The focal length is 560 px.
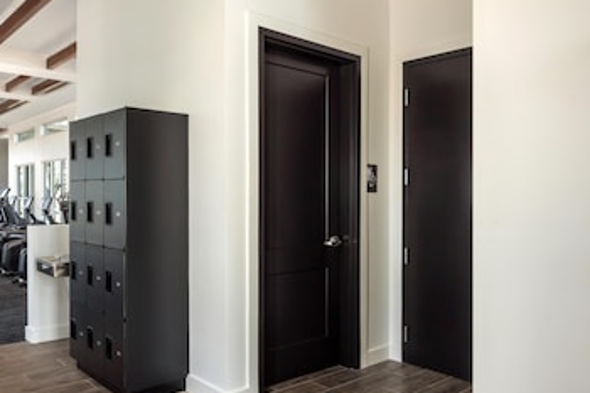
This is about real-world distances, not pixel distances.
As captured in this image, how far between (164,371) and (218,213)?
1.11m

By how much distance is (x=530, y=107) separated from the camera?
1.92 m

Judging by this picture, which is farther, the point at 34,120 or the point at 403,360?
the point at 34,120

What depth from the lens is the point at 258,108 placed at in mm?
3525

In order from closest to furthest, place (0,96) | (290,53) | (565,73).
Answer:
(565,73)
(290,53)
(0,96)

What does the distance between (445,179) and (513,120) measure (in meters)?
2.14

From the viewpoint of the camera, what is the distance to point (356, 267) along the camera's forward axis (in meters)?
4.16

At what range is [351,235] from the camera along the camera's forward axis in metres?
4.16

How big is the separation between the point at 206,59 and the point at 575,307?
2.56m

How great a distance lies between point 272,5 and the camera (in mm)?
3632

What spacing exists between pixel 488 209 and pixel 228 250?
5.79 feet

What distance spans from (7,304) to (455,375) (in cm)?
534

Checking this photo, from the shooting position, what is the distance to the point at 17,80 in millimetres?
10674

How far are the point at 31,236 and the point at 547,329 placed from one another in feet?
14.2

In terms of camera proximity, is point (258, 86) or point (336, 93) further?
point (336, 93)

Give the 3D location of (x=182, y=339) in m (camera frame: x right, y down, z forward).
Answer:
(-0.75, 0.96, 3.65)

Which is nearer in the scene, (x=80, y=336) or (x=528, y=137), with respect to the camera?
(x=528, y=137)

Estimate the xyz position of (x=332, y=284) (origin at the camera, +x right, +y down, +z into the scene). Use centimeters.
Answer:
(29, 68, 426)

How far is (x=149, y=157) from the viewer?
354cm

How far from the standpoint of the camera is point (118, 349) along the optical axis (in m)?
3.48

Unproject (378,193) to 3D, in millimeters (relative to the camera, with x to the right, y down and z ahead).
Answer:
(640, -18, 4330)

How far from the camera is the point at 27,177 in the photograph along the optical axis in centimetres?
1590

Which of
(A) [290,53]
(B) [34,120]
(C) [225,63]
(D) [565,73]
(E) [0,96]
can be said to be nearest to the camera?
(D) [565,73]
